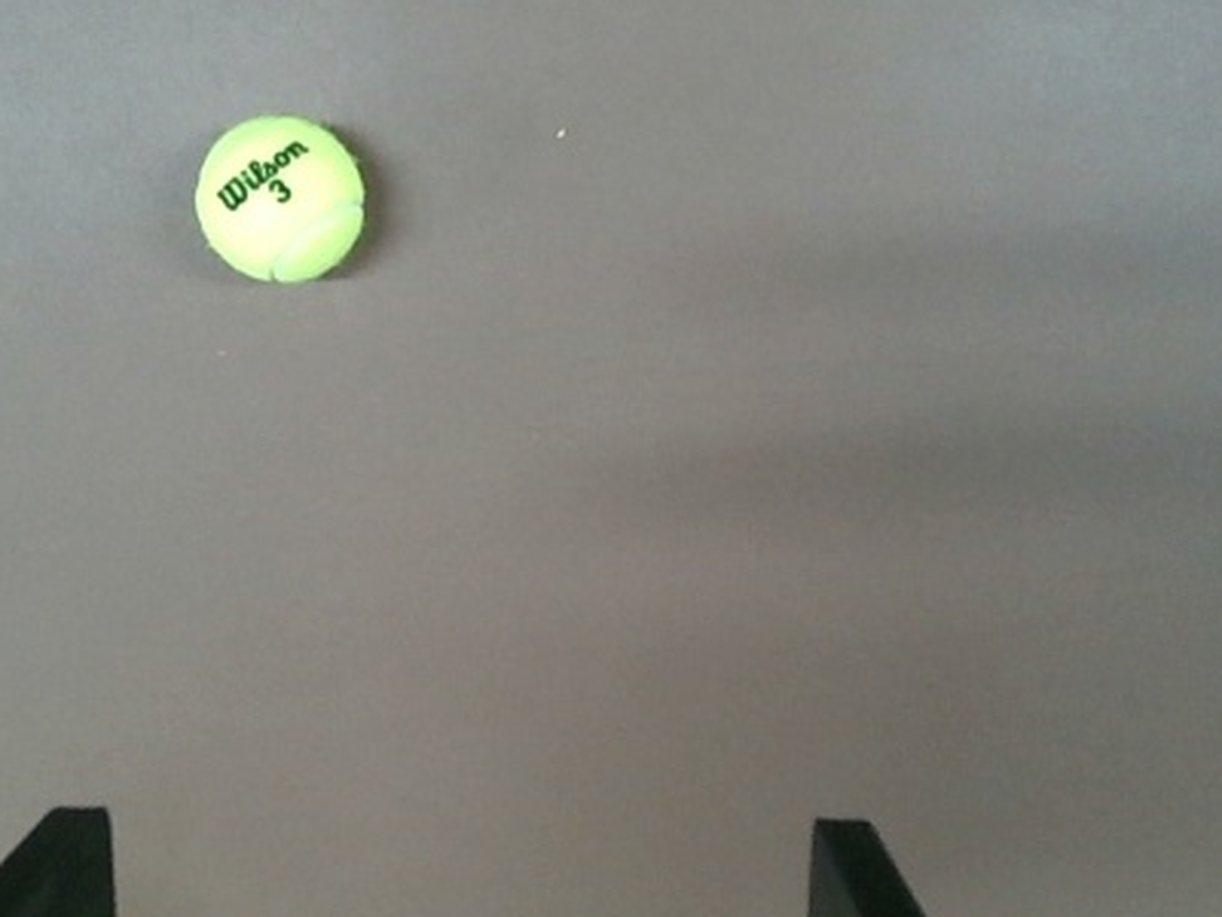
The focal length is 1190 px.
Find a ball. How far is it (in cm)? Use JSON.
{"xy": [279, 194], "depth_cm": 46.8}
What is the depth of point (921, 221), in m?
0.54
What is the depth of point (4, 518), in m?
0.56
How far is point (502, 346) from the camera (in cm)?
54.6
